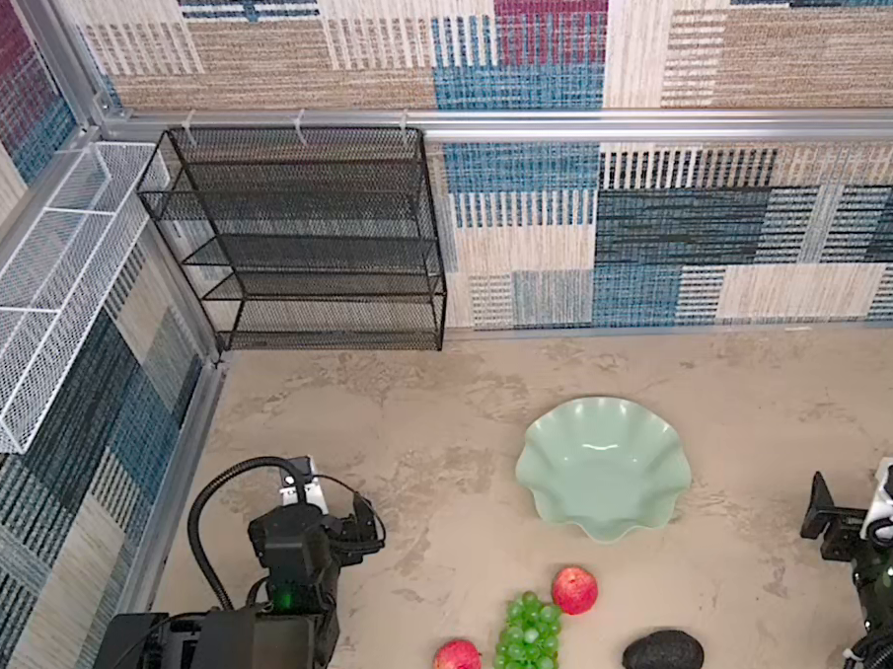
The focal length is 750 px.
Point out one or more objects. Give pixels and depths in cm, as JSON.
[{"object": "black wire shelf rack", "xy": [289, 239], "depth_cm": 112.9}, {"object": "green fake grape bunch", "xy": [529, 651], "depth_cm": 85.1}]
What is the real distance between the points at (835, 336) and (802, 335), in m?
0.06
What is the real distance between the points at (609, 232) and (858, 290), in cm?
43.4
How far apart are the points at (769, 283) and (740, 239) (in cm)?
11.3
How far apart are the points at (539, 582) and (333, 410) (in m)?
0.43
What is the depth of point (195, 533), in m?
0.72
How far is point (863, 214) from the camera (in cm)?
111.7
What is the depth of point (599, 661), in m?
0.88
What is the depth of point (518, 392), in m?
1.16
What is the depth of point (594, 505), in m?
1.02
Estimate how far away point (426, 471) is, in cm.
106.7
